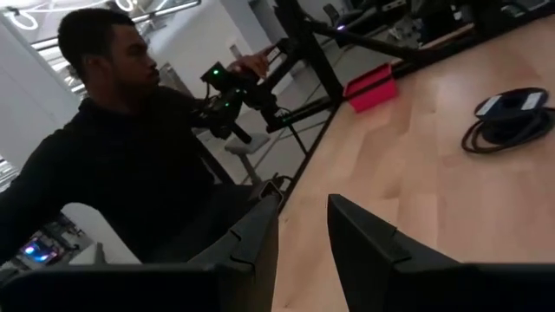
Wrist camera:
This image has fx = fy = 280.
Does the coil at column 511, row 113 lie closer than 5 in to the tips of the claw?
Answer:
no
